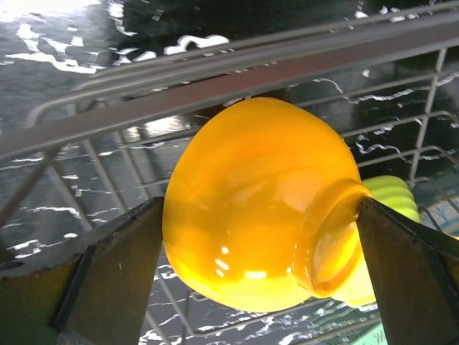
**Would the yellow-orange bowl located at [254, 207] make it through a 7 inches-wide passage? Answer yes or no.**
Yes.

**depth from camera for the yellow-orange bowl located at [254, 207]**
Looks like 119 millimetres.

